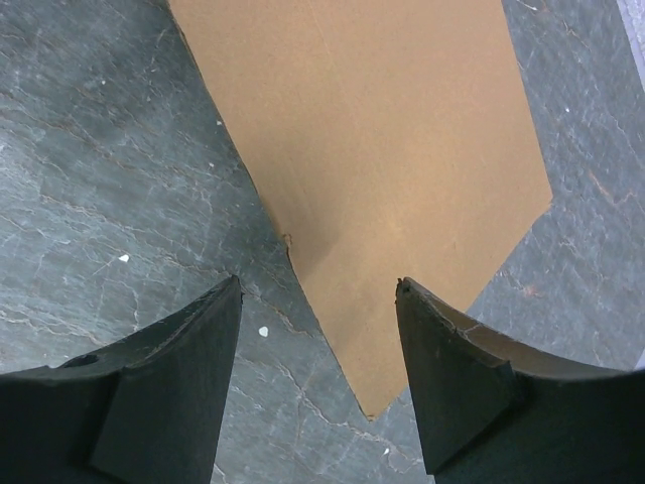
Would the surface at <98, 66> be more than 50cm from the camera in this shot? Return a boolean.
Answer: False
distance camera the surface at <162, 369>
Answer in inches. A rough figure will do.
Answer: 3
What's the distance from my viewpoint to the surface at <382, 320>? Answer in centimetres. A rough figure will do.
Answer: 19
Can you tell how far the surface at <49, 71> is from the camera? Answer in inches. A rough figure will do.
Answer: 8
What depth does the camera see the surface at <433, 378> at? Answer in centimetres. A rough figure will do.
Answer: 10
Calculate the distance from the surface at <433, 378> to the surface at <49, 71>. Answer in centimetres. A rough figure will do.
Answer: 23
